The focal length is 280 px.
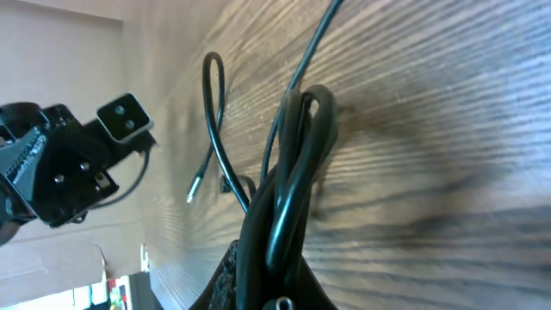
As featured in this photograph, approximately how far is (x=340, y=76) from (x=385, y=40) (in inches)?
1.12

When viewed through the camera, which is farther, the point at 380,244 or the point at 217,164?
the point at 217,164

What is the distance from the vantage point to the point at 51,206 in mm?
235

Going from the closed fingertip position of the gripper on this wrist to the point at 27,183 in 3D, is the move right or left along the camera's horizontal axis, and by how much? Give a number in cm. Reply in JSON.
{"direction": "left", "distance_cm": 18.3}

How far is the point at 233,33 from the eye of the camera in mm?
239

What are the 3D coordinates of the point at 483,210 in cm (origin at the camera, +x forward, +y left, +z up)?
(9.5, -7.2, -2.0)

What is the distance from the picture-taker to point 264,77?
204 millimetres

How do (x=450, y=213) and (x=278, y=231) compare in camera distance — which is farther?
(x=450, y=213)

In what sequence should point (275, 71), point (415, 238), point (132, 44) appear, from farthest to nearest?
1. point (132, 44)
2. point (275, 71)
3. point (415, 238)

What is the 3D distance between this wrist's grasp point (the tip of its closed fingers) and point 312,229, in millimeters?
82

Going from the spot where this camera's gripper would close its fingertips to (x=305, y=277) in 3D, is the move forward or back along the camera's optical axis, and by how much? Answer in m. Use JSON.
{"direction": "back", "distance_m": 0.028}

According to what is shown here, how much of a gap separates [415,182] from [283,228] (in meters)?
0.068

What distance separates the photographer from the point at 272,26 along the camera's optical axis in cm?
19.1

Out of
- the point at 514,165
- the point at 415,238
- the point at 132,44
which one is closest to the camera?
the point at 514,165

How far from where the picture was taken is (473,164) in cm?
9.7

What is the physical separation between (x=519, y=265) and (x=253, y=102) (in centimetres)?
17.9

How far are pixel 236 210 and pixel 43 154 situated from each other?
0.505 feet

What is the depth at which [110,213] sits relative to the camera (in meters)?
0.800

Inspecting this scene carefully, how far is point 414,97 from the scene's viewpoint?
0.368 feet

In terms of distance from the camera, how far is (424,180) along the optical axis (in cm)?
11.1

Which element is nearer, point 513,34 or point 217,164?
point 513,34

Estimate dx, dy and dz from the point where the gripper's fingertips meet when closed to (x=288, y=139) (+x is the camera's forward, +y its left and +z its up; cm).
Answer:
(0.1, -0.6, 4.0)

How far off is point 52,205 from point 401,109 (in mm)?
276

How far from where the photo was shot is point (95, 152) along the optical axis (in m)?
0.260

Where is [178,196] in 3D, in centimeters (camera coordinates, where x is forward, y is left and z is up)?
(44.1, 14.9, -6.8)

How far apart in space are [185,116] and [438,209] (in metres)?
0.330

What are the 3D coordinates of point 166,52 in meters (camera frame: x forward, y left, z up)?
(0.437, 0.167, 0.159)
